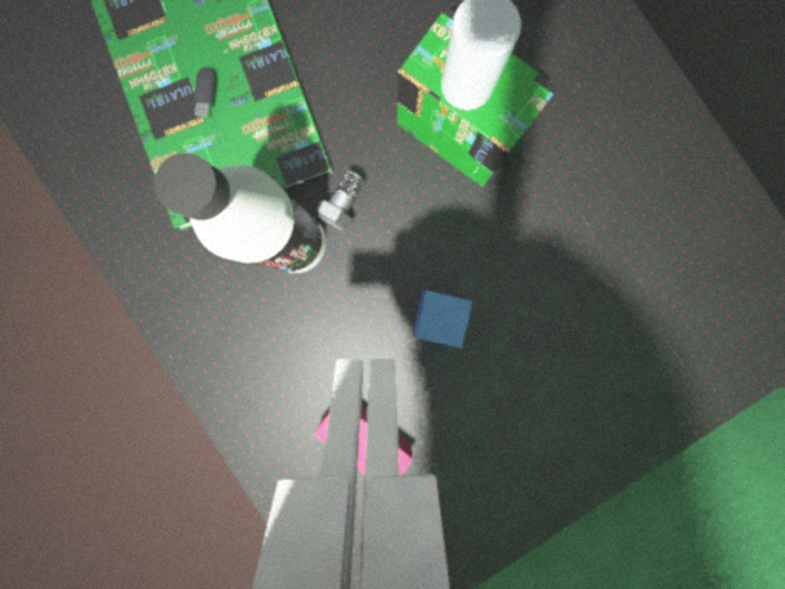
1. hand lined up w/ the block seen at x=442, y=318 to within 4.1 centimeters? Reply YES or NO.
NO
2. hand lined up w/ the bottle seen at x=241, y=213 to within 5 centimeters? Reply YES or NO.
NO
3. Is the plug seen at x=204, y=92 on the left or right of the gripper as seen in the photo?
left
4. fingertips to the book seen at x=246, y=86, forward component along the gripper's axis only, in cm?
27.7 centimeters
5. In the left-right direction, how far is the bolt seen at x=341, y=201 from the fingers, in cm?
3.2 centimeters left
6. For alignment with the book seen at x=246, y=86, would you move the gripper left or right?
left
